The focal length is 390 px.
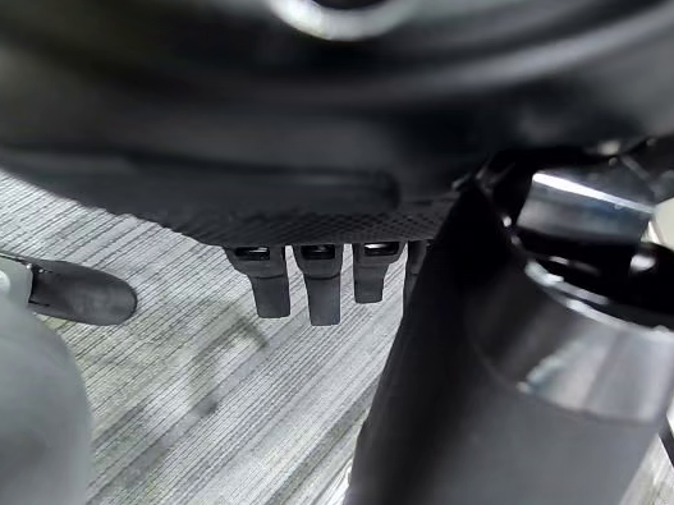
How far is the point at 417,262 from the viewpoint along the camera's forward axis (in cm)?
13.3

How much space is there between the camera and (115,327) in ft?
1.83

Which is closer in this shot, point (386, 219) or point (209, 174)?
point (209, 174)

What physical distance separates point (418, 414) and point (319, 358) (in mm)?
627

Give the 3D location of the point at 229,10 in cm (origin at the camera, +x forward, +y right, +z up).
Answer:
(4.5, -1.1, 2.6)

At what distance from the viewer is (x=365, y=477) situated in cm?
7.6

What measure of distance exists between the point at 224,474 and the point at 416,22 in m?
0.67

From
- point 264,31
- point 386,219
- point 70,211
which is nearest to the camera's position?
point 264,31

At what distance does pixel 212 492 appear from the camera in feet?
1.87

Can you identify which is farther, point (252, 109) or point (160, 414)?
point (160, 414)

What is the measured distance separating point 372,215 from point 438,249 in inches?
0.75

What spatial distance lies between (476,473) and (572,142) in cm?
5.0

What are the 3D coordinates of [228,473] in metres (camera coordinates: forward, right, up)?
(0.581, -0.163, -0.334)

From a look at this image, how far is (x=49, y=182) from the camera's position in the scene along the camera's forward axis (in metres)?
0.07

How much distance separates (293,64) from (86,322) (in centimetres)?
60.3

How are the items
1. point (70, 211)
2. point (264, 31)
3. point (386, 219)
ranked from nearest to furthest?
point (264, 31) → point (386, 219) → point (70, 211)

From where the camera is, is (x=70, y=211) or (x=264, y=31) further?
(x=70, y=211)

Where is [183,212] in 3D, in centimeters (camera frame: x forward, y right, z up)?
(7.8, -2.9, 0.7)

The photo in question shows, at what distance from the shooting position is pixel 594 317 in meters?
0.04

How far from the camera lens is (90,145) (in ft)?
0.19

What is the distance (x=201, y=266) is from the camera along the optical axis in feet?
2.02

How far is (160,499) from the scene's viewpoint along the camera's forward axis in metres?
0.54
